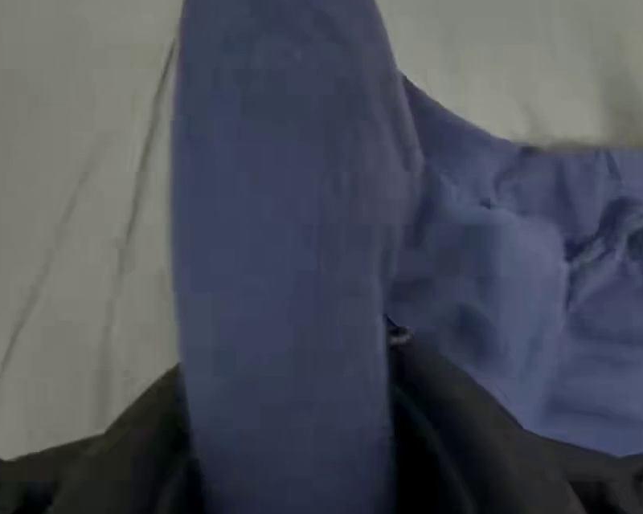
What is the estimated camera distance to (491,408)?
0.256ft

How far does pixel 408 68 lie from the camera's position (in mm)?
247

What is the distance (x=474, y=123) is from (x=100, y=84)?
0.211 metres

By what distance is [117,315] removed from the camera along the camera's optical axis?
0.624 feet

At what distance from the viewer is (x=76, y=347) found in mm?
184

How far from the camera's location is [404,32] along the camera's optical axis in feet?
0.826

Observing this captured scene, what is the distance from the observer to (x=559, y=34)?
29.0cm

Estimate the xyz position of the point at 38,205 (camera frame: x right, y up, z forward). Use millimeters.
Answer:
(-131, 17, 187)

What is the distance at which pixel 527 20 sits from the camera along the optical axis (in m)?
0.283

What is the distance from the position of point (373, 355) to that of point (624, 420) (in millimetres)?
234

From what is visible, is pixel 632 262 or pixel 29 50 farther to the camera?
pixel 632 262

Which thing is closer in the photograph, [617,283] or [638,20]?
[617,283]

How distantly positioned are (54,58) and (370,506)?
0.240 meters

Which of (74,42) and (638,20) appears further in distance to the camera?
(638,20)

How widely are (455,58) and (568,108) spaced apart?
9.3cm

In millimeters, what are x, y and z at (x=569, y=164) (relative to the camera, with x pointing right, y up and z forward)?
(156, 50, 256)

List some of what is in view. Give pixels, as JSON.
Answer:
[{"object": "shirt", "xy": [276, 171]}]

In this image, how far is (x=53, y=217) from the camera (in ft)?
0.619
